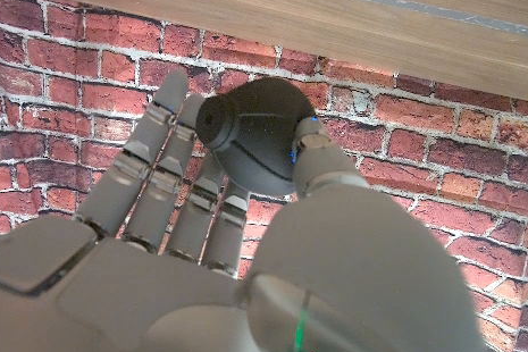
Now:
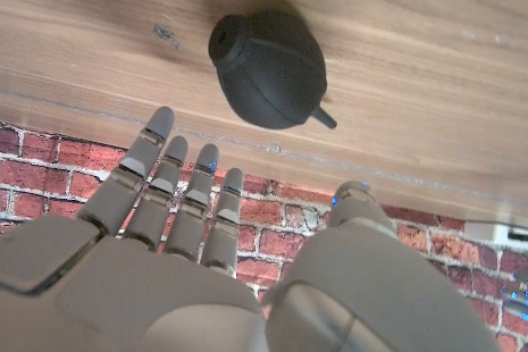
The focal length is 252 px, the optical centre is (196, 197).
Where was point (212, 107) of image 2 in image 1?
out of view
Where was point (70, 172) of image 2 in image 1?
[100, 51]
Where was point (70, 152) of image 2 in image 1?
[97, 27]
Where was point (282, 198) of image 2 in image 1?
[330, 78]
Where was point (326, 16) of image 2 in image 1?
out of view
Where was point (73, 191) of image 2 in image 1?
[105, 73]
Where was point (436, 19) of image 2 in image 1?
out of view
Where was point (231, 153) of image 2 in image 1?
[282, 8]
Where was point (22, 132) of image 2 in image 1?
[44, 3]
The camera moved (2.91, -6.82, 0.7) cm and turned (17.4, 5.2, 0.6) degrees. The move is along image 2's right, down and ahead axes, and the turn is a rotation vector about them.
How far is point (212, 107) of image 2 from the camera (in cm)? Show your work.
Match in image 1: out of view, so can't triangulate
Depth ~ 27.0 cm
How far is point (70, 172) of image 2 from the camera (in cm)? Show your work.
Match in image 1: (100, 51)
Lens distortion: small, but non-square pixels can throw off triangulation
Depth ~ 63.3 cm
